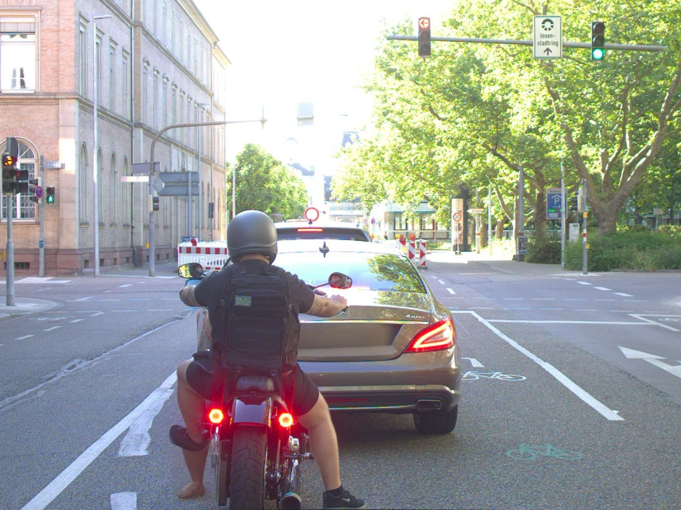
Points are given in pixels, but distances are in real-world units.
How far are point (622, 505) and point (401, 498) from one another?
4.11 feet

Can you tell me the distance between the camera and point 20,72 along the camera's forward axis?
49.0m

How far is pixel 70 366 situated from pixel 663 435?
815cm

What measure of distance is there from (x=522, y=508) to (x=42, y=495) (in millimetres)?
2804

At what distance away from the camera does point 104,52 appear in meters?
51.4

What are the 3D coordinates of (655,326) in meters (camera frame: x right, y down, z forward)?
(5.18, 1.17, 23.92)

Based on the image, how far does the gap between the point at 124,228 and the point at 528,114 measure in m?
16.7

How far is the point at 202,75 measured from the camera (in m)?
78.9

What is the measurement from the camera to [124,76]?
56.7m

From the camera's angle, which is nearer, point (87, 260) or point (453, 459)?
point (453, 459)

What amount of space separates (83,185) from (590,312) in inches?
984

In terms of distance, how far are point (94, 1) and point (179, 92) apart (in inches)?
796

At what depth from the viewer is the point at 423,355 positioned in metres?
9.76

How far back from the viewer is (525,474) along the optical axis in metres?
9.15

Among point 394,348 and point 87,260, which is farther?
point 87,260

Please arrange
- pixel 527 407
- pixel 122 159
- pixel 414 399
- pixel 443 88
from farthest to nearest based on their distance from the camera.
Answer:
pixel 443 88, pixel 122 159, pixel 527 407, pixel 414 399

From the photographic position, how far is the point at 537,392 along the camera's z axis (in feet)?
45.0

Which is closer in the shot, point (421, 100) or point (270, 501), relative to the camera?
point (270, 501)

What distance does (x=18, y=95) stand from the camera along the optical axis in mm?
48419

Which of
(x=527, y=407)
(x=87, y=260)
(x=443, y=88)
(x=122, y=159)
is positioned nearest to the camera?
(x=527, y=407)

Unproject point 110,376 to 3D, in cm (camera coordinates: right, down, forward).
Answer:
(-245, 129, 1557)

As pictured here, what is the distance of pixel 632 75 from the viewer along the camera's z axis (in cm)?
5180

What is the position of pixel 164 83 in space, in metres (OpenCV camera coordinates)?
(-7.75, -7.54, 64.42)
